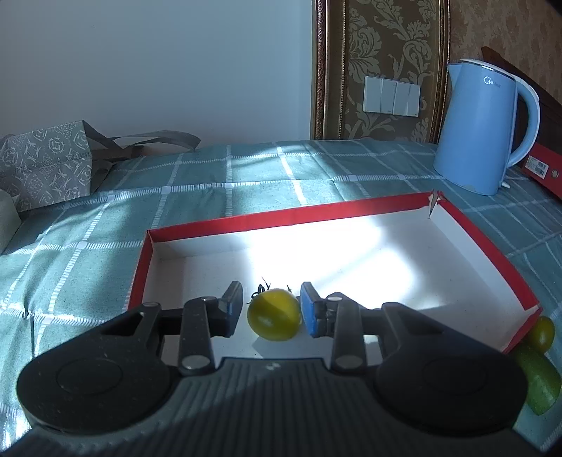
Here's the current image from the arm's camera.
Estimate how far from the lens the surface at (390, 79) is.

0.525 m

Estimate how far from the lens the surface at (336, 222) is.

0.256 m

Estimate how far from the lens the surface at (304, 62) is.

0.523 m

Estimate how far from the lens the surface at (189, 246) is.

0.231 m

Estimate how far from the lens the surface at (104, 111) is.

0.515 m

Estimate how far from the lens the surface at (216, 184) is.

0.353 m

